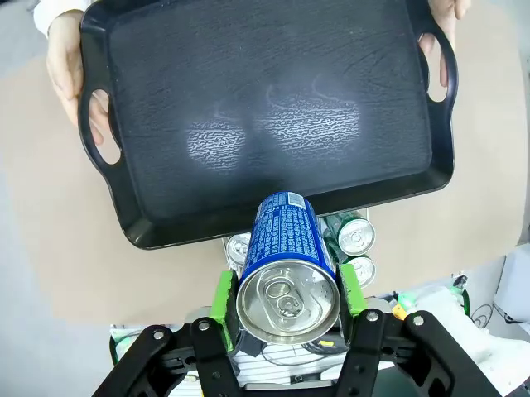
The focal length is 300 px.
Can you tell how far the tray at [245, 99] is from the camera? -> 30.2 cm
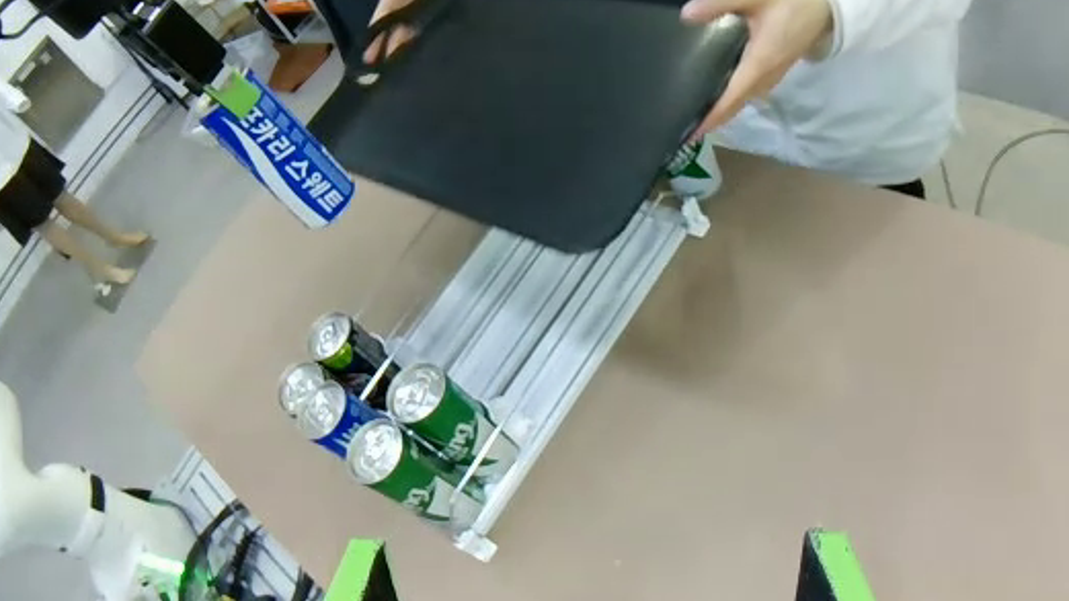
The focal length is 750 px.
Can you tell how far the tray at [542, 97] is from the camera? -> 57.6 cm
